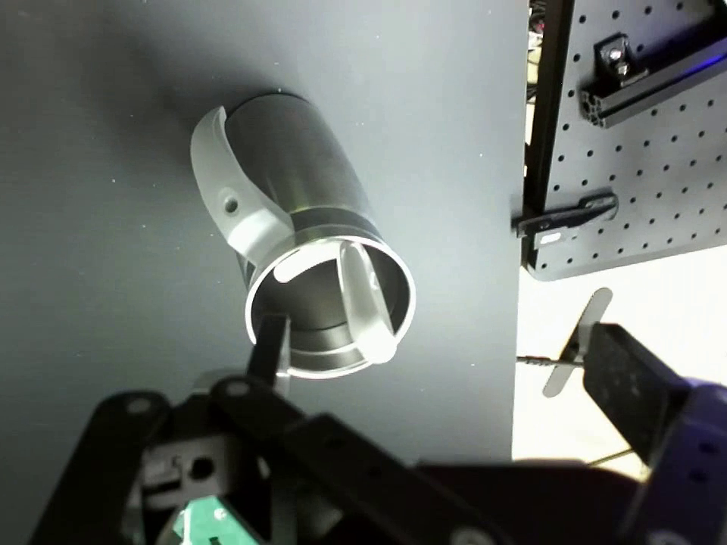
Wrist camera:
1. Could you check if the perforated board at pixel (666, 152) is closer to the camera than 100 cm?
Yes.
2. Is the spot at (164, 484) farther from the camera than the flask at pixel (310, 160)?
No.
3. nearer the camera? the spot at (512, 175) or the spot at (245, 94)
Tell me briefly.
Looks like the spot at (245, 94).
4. Which is the far one, the spot at (294, 30) or the spot at (694, 300)? Tell me briefly.
The farther one is the spot at (694, 300).
5. What's the distance from my viewpoint to the spot at (654, 154)? Tell me briefly.
Looks like 55.6 cm.
